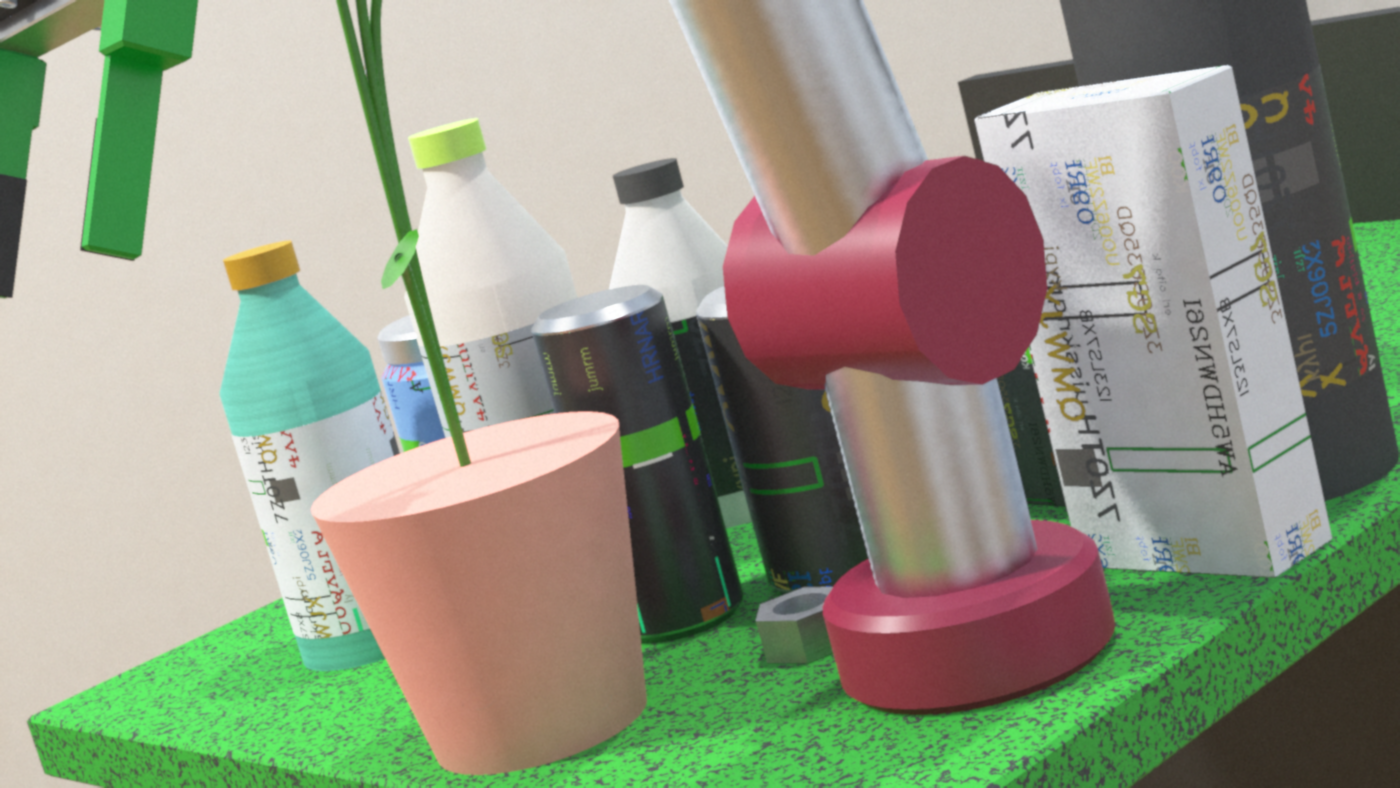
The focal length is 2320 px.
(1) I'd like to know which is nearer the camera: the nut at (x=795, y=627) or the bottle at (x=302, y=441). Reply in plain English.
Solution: Going with the nut.
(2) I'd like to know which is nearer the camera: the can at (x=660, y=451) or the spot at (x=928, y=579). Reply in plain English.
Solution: Going with the spot at (x=928, y=579).
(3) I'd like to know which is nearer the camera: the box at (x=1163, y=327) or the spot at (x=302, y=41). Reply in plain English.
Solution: Going with the box at (x=1163, y=327).
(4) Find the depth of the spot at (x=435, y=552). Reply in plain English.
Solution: Its depth is about 77.9 centimeters.
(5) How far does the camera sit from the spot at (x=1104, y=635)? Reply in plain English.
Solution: Roughly 77.0 centimeters from the viewpoint.
